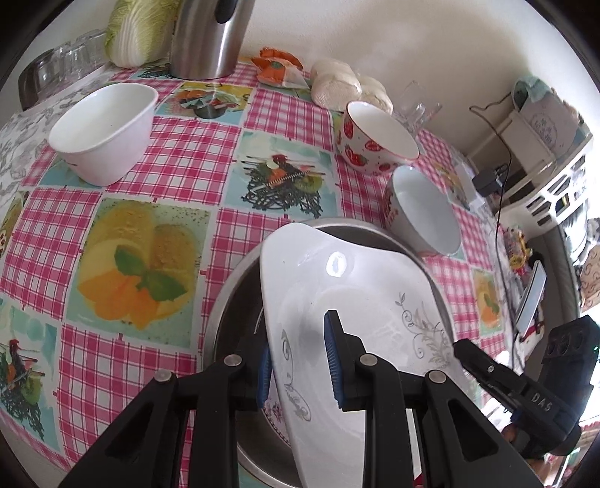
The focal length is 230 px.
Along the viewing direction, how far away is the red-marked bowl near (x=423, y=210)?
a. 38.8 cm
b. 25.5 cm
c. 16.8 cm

b

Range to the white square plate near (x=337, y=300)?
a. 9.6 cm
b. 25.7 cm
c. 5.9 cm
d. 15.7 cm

d

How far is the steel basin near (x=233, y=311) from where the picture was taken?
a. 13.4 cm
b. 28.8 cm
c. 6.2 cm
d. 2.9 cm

a

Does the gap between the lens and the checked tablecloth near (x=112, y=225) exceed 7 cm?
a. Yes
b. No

a

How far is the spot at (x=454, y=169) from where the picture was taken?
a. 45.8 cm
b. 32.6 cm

a

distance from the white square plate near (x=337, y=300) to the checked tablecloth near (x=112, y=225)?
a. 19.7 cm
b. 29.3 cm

a

